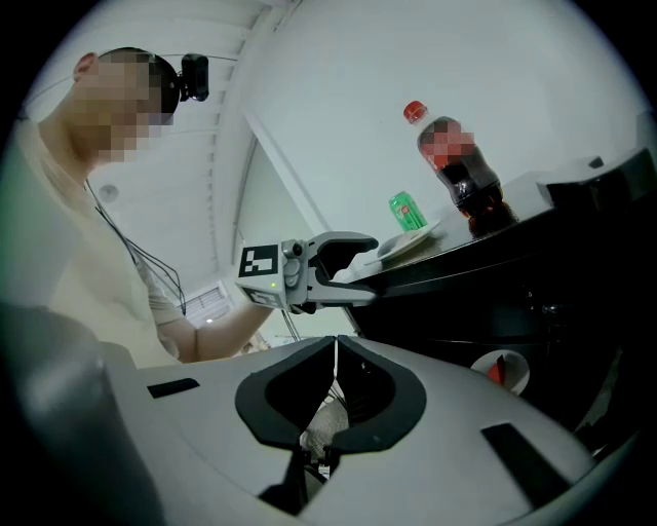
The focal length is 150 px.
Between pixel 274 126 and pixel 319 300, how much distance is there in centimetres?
109.5

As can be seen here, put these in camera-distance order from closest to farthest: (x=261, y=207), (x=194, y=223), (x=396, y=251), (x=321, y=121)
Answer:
(x=396, y=251) → (x=321, y=121) → (x=261, y=207) → (x=194, y=223)

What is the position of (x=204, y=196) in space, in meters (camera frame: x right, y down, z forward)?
(-1.844, -0.937, 1.726)

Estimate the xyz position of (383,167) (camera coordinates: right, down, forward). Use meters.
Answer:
(0.167, -0.326, 0.473)

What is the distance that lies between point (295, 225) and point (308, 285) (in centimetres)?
102.7

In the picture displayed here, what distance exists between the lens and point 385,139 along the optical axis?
0.424 m

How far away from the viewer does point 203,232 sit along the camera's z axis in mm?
2285

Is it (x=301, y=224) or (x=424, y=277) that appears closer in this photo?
(x=424, y=277)

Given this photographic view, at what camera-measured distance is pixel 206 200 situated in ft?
5.941

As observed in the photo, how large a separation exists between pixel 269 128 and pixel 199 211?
196.0 cm

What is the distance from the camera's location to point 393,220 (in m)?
0.524

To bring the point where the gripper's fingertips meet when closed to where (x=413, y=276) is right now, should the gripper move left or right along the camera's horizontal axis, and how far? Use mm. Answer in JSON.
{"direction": "right", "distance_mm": 84}

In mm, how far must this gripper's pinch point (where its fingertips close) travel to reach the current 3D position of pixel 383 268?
117

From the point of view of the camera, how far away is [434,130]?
12.0cm

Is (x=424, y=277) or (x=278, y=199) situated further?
(x=278, y=199)

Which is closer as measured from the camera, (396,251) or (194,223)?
(396,251)

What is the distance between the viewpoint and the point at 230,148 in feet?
3.934

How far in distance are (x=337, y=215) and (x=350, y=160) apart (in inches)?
9.46

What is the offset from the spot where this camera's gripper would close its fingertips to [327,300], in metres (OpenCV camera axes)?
(-0.002, -0.005, 0.089)

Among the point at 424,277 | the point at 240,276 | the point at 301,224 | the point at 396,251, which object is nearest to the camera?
the point at 424,277

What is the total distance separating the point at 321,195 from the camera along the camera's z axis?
0.707m

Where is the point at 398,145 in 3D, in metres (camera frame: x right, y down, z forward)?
(0.205, -0.376, 0.407)

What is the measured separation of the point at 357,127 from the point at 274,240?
55.4cm

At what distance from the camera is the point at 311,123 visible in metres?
0.576

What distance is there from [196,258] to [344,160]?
12.057 ft

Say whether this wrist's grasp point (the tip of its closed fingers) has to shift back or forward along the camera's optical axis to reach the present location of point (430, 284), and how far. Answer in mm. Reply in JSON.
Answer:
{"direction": "forward", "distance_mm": 22}

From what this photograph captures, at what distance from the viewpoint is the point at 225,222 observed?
2165 mm
